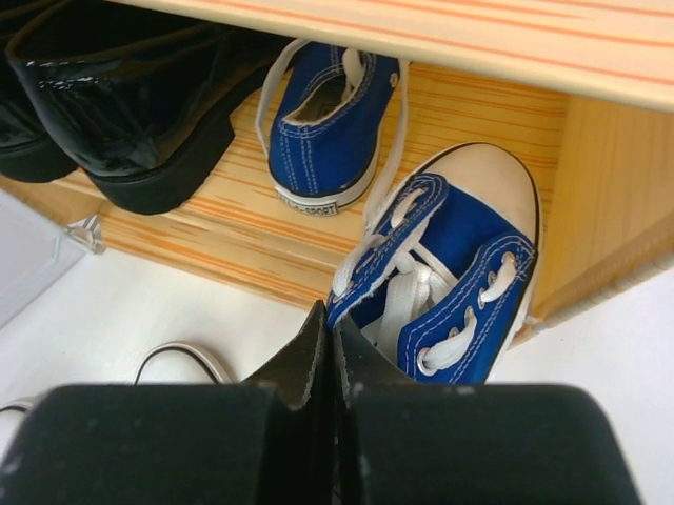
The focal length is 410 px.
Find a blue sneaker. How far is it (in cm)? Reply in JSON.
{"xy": [326, 126], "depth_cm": 20.4}
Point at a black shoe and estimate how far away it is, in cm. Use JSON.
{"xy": [134, 88], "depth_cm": 21.0}
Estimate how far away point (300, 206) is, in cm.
25.2
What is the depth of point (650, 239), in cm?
13.2
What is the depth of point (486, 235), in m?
0.16
